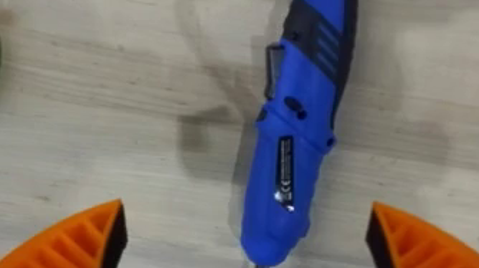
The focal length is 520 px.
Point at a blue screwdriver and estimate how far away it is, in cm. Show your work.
Pixel: (307, 58)
Opposite edges: (258, 117), (332, 131)
Size in the image = sqrt((332 - 258)^2 + (131 - 117)^2) = 75 px
Actual size ≈ 4.9 cm
Distance from the camera = focal length * actual size / size in the image = 520 * 4.9 / 75 = 34.0 cm
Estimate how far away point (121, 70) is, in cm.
36.1
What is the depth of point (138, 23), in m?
0.351
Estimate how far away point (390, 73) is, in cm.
35.6
